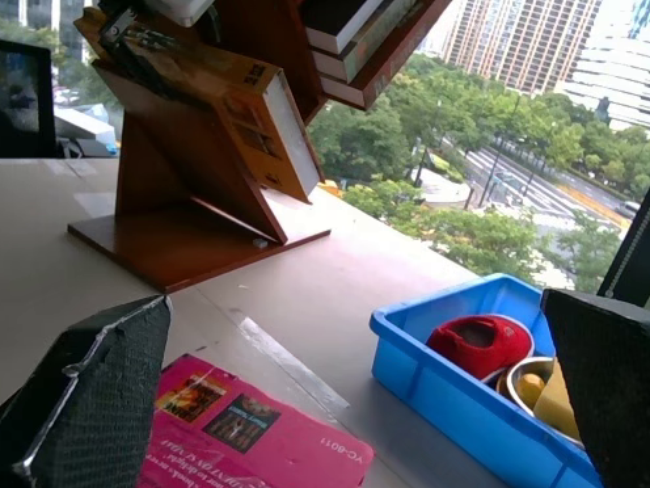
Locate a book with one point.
(212, 100)
